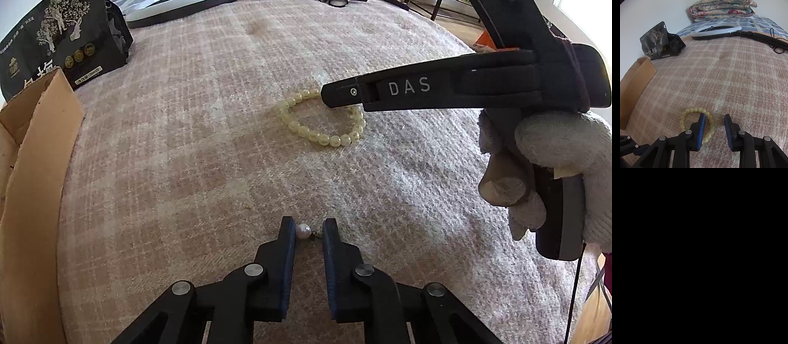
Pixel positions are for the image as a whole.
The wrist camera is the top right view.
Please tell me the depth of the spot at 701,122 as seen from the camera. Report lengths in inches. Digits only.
3.6

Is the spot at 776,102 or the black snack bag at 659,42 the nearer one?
spot at 776,102

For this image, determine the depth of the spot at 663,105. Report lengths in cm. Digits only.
16.6

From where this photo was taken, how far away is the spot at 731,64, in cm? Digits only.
18.6

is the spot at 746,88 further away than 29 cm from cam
no

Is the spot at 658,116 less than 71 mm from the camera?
no

